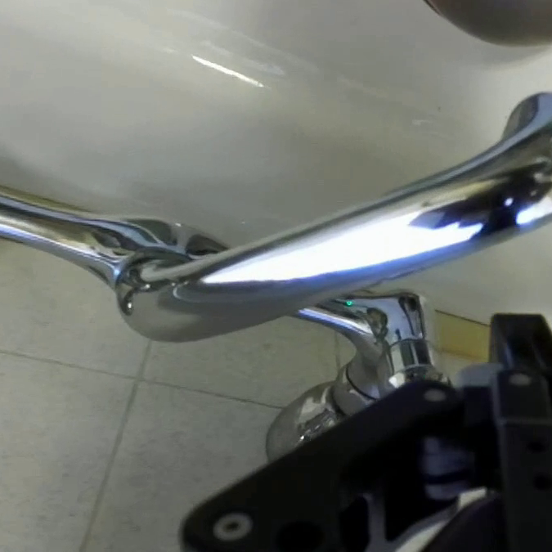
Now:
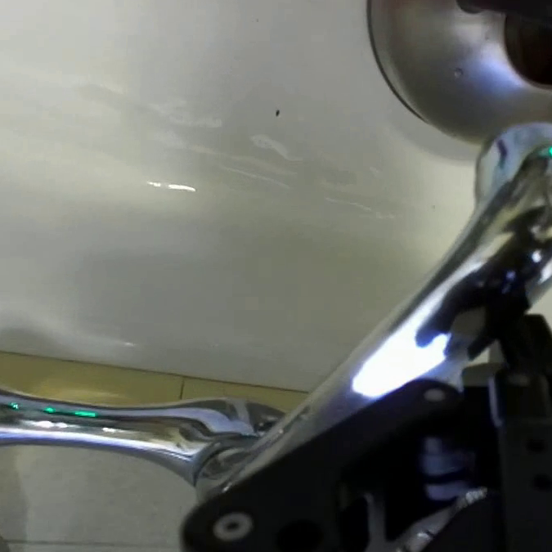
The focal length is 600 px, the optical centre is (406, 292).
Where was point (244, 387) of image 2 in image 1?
hidden
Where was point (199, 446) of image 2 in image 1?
[123, 254]
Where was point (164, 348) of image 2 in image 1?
[141, 203]
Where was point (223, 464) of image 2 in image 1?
[142, 272]
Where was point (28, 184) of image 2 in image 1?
[28, 30]
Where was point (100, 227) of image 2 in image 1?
[95, 82]
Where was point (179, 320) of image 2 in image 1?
[159, 178]
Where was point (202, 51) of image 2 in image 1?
out of view
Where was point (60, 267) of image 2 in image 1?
[47, 111]
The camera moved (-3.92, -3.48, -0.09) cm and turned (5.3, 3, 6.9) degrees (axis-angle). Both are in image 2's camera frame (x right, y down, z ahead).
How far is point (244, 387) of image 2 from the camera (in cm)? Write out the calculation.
Match in image 1: hidden, so can't triangulate
Depth ≈ 38.2 cm
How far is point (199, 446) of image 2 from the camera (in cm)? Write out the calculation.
Match in image 1: (123, 254)
Lens distortion: small
With the camera's turn undone = (123, 254) rotated by (-5.3, -3, -6.9) degrees = (84, 346)
Shift in x = 84 − 199 = -115 px
Pixels from centre = 84 − 406 = -322 px
Depth = (focal length × move right − pixels from centre × move ahead) ÷ shift = (600 × (-3.92) − (-322) × (-0.09)) ÷ (-115) = (-2352 − 28.98) ÷ (-115) = -2380.98 ÷ (-115) = 20.7 cm
